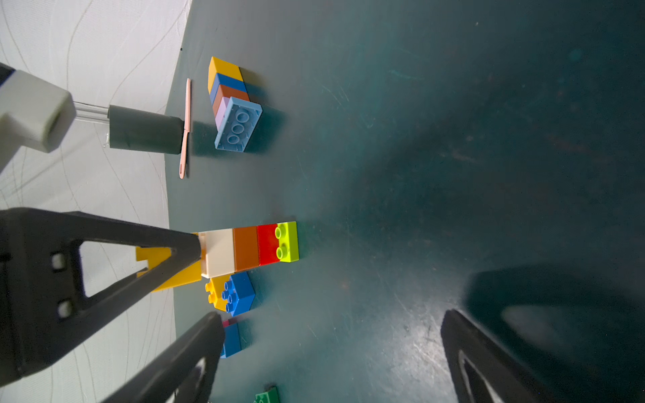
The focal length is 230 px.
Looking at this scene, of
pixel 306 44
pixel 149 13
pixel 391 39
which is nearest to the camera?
pixel 391 39

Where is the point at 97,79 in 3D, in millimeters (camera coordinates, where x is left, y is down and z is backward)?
(602, -293, -593)

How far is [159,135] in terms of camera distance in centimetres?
48.5

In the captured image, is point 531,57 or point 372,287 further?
point 372,287

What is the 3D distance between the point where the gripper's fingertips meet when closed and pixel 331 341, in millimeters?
84

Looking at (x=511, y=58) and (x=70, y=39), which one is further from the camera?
(x=70, y=39)

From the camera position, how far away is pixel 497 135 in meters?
0.097

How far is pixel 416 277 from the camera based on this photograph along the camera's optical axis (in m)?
0.121

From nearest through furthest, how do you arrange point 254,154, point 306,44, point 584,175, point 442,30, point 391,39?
point 584,175 < point 442,30 < point 391,39 < point 306,44 < point 254,154

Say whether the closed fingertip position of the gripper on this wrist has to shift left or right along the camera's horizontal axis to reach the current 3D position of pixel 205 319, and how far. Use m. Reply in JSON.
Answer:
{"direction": "left", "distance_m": 0.048}

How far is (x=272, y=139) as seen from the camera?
227 mm

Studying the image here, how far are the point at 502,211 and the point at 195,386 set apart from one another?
13.4cm

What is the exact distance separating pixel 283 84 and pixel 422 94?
14.2 cm

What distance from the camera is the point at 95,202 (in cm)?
63.7

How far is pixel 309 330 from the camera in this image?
0.184 m

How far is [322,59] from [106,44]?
0.663m

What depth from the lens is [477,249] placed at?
0.332ft

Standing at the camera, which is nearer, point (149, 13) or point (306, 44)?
point (306, 44)

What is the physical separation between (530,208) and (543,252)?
1.6cm

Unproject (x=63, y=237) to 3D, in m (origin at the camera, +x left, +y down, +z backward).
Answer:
(0.125, 0.017, -0.108)

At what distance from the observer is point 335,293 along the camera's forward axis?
0.164 metres

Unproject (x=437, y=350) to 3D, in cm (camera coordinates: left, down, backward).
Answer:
(-5.6, 7.1, -11.3)

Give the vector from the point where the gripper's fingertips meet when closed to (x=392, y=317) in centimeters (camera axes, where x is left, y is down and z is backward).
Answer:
(-3.8, 1.4, -3.6)

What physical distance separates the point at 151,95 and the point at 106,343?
0.633m

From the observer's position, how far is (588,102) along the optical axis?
7.8 cm

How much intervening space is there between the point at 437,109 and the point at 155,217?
0.858 m

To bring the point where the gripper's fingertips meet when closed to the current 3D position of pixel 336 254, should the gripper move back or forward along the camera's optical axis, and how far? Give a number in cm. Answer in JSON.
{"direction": "forward", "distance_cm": 6.8}
